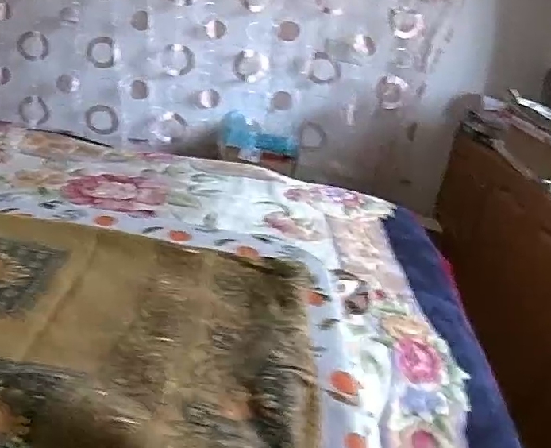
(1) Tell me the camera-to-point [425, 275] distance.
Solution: about 1.29m
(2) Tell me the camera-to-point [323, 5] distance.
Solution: about 1.96m
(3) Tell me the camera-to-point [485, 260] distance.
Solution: about 1.82m
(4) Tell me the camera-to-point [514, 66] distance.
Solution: about 2.09m
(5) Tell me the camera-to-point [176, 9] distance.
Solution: about 1.93m
